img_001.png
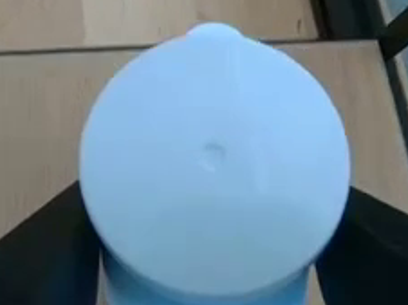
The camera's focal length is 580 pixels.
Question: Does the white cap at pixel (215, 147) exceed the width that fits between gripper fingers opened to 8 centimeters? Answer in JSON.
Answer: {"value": false}

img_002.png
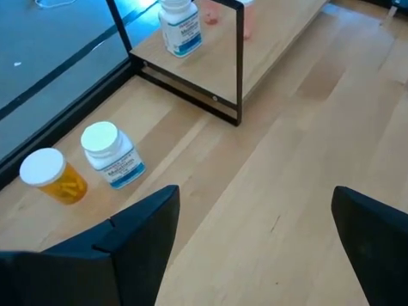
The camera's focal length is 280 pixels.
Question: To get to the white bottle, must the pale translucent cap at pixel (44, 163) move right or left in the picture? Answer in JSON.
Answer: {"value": "right"}

